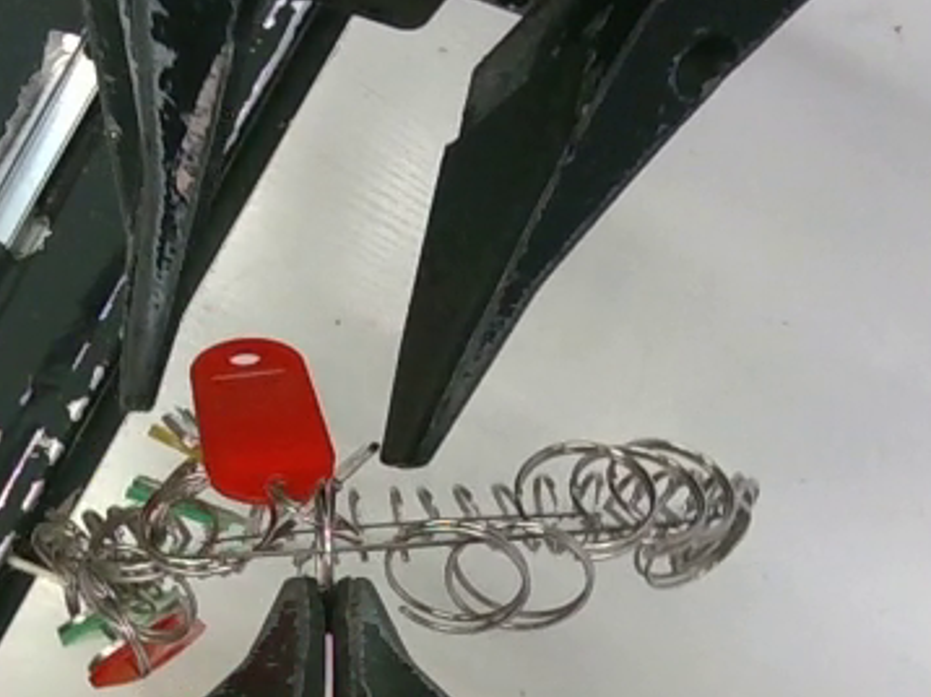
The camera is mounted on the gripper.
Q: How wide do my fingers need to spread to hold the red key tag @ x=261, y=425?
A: 20 mm
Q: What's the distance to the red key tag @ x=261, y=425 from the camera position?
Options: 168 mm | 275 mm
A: 168 mm
